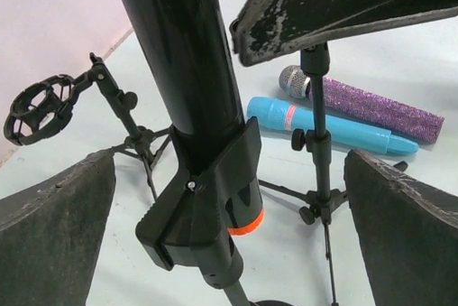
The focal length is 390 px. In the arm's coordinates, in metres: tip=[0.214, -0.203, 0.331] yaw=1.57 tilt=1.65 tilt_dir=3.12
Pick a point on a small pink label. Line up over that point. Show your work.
Small pink label: pixel (293, 107)
Going straight down, the gripper lands: below the image
Gap right in the image ≈ 0.027 m
Gap up in the image ≈ 0.300 m
Image right, in the arm's axes = (cos(yaw), sin(yaw)) = (cos(1.57), sin(1.57)) = (0.001, 1.000)
Image up, in the arm's axes = (-sin(yaw), cos(yaw)) = (-1.000, 0.001)
Move = gap right × image right + gap up × image up = 0.027 × (0.001, 1.000) + 0.300 × (-1.000, 0.001) = (-0.300, 0.027) m
Target = tip + move = (0.214, -0.203) + (-0.300, 0.027) = (-0.086, -0.176) m
Length of the move = √((-0.300)² + 0.027²) = 0.301 m
Lined up to begin with (within 0.02 m)? 0.301 ≥ 0.02, so no
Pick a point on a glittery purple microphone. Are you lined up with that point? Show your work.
Glittery purple microphone: pixel (370, 107)
Going straight down, the gripper lands: below the image
Gap right in the image ≈ 0.131 m
Gap up in the image ≈ 0.285 m
Image right, in the arm's axes = (cos(yaw), sin(yaw)) = (cos(1.57), sin(1.57)) = (0.001, 1.000)
Image up, in the arm's axes = (-sin(yaw), cos(yaw)) = (-1.000, 0.001)
Move = gap right × image right + gap up × image up = 0.131 × (0.001, 1.000) + 0.285 × (-1.000, 0.001) = (-0.285, 0.131) m
Target = tip + move = (0.214, -0.203) + (-0.285, 0.131) = (-0.071, -0.072) m
Length of the move = √((-0.285)² + 0.131²) = 0.314 m
Lined up (within 0.02 m)? 0.314 ≥ 0.02, so no
